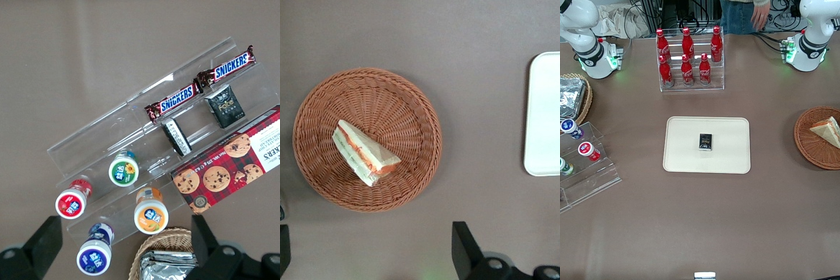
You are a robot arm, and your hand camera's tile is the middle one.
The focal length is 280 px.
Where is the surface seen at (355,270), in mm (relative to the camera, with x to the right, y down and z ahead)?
(-160, 321, 685)

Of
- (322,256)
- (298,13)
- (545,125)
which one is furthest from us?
(322,256)

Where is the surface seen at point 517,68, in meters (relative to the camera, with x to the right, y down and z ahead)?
(0.201, -0.147, 0.581)

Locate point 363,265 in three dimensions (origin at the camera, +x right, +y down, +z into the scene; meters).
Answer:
(-0.138, 0.307, 0.683)

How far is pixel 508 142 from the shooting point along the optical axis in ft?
2.039

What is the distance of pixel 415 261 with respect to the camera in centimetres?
68.8

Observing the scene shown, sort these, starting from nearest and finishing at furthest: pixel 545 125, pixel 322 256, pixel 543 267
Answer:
pixel 543 267
pixel 545 125
pixel 322 256

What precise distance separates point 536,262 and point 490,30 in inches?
22.14

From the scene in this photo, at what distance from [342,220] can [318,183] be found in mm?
128

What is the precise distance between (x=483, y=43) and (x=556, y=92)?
18.6 centimetres

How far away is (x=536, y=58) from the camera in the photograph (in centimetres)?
57.5

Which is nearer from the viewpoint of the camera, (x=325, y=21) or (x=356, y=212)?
(x=325, y=21)

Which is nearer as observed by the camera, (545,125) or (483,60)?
(483,60)

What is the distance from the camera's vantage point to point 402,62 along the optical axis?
565 millimetres

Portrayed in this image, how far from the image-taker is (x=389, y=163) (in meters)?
0.529

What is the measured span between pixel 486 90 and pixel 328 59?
331 mm

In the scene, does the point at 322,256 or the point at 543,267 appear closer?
the point at 543,267

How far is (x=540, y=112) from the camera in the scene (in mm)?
605

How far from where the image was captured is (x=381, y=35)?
0.549 meters

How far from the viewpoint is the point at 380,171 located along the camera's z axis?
0.495 metres

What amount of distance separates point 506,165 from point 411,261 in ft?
1.073

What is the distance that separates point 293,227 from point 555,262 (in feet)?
2.110

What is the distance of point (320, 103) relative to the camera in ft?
1.794
